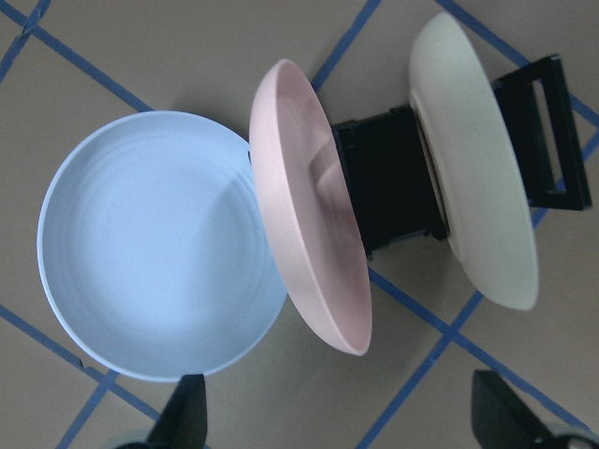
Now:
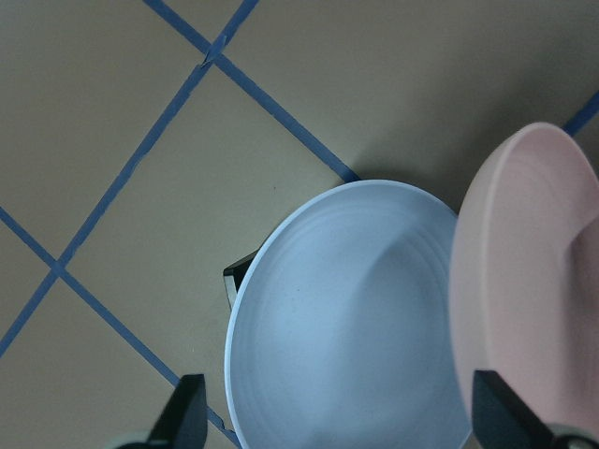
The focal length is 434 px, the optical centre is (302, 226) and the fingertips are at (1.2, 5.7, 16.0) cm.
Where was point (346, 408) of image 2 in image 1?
[168, 303]
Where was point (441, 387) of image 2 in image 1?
[255, 286]
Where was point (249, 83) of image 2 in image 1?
[66, 50]
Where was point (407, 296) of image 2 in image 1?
[218, 212]
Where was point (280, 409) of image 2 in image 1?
[104, 299]
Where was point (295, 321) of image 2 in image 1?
[112, 230]
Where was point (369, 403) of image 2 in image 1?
[190, 297]
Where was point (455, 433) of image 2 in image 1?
[266, 318]
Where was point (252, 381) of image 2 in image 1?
[74, 279]
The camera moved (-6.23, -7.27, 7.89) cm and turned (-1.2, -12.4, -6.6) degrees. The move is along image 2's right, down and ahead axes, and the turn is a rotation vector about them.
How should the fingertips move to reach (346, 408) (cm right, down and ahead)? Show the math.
In image 1: (168, 303)
Lens distortion: small
Corrected for the turn = (168, 303) rotated by (1.2, 12.4, 6.6) degrees = (259, 281)
Disparity in y = 281 − 408 = -127 px
Pixels from centre = 281 − 226 = 55 px
Depth = (focal length × move down − pixels from centre × move ahead) ÷ disparity = (434 × (-7.27) − 55 × 7.89) ÷ (-127) = (-3155.18 − 433.95) ÷ (-127) = -3589.13 ÷ (-127) = 28.3 cm
Right of the camera = (x − centre x) × depth ÷ focal length = (346 − 302) × 28.3 ÷ 434 = 2.9 cm
Down from the camera = (y − centre y) × depth ÷ focal length = (408 − 226) × 28.3 ÷ 434 = 11.9 cm
Offset = (right, down, depth) − fingertips = (2.9, 11.9, 28.3) − (1.2, 5.7, 16.0) = (1.7, 6.2, 12.3) cm
Between the fingers? no
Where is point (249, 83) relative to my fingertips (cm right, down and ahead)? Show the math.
In image 1: (66, 50)
Lens distortion: small
Corrected for the turn = (66, 50) rotated by (1.2, 12.4, 6.6) degrees = (195, 35)
Disparity in x = 195 − 249 = -54 px
Pixels from centre = 195 − 302 = -107 px
Depth = (focal length × move right − pixels from centre × move ahead) ÷ disparity = (434 × (-6.23) − (-107) × 7.89) ÷ (-54) = (-2703.82 − (-844.23)) ÷ (-54) = -1859.59 ÷ (-54) = 34.4 cm
Right of the camera = (x − centre x) × depth ÷ focal length = (249 − 302) × 34.4 ÷ 434 = -4.2 cm
Down from the camera = (y − centre y) × depth ÷ focal length = (83 − 226) × 34.4 ÷ 434 = -11.3 cm
Offset = (right, down, depth) − fingertips = (-4.2, -11.3, 34.4) − (1.2, 5.7, 16.0) = (-5.4, -17.0, 18.4) cm
Between the fingers? no
